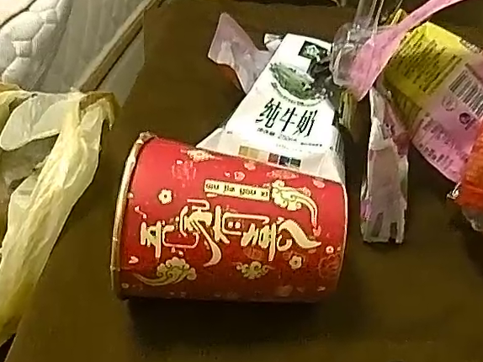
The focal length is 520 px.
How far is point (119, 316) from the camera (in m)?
0.218
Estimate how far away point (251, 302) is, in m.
0.223
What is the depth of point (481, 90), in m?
0.252
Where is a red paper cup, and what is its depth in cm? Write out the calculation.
Pixel: (208, 225)
Edges: (116, 213), (345, 232)
Span in pixels = √((345 − 116)² + (232 − 213)²) = 230 px
True span ≈ 8.4 cm
Depth = focal length × true span ÷ span in pixels = 520 × 8.4 ÷ 230 = 19.0 cm
